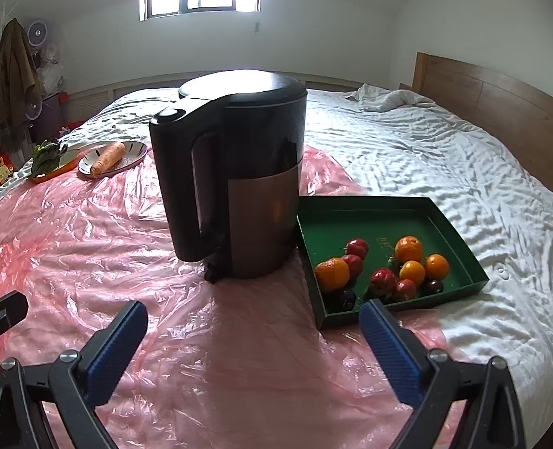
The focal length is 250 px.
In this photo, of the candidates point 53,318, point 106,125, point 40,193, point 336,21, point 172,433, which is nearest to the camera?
point 172,433

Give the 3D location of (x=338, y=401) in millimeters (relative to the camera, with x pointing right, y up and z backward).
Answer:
(58, -154, -178)

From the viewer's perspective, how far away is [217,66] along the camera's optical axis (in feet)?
5.543

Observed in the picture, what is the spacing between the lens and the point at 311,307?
0.940ft

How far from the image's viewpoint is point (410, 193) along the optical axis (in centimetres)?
51.6

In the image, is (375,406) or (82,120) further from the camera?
(82,120)

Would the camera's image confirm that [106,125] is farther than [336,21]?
No

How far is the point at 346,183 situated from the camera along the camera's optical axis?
1.643ft

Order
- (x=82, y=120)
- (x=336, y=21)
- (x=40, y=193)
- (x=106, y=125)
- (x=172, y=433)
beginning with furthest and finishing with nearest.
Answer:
1. (x=82, y=120)
2. (x=336, y=21)
3. (x=106, y=125)
4. (x=40, y=193)
5. (x=172, y=433)

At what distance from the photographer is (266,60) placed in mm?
1695

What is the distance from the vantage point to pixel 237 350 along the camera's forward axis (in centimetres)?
21.8

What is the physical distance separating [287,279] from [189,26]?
81.24 inches

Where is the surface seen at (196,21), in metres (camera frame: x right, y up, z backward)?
(-0.567, 1.577, -1.414)

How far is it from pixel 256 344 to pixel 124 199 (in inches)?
13.84

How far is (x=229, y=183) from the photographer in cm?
23.5

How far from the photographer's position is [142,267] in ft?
0.961

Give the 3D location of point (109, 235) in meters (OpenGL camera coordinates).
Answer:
(-0.255, -0.016, -0.329)

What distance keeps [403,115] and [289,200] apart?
105.4 centimetres

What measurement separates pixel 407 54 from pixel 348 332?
7.019 ft

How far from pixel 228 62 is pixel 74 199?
178.6 cm

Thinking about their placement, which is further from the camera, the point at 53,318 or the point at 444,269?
the point at 444,269

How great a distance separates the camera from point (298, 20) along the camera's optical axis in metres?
1.494

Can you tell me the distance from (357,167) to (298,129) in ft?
1.283
